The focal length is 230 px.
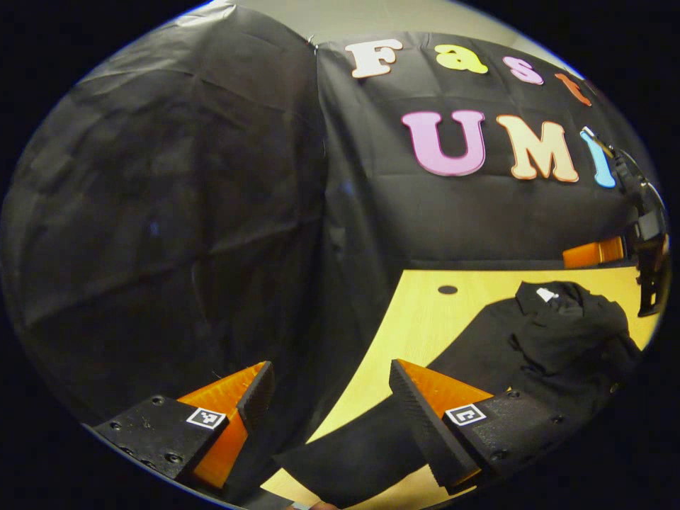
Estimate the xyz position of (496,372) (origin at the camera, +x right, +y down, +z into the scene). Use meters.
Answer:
(0.228, 0.190, 0.222)

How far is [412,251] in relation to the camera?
0.840 meters

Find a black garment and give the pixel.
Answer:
(551, 340)

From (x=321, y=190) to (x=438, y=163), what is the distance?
1.468 ft

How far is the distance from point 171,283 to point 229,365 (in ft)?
0.600

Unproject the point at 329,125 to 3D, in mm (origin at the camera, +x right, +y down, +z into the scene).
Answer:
(-41, -636, 823)

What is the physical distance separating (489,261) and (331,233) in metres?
0.626

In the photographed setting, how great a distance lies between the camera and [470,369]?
24.6 centimetres

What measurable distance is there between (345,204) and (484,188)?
0.549 metres

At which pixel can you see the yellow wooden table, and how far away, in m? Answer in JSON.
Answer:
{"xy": [423, 312], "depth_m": 0.430}

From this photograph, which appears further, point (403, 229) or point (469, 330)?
point (403, 229)

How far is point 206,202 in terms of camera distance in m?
0.301

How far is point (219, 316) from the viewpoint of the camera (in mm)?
307

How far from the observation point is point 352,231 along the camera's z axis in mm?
894

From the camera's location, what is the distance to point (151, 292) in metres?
0.204

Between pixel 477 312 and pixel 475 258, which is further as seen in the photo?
pixel 475 258

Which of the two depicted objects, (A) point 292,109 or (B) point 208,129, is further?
(A) point 292,109

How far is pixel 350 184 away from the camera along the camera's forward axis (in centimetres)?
86.3

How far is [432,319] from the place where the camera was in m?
0.397
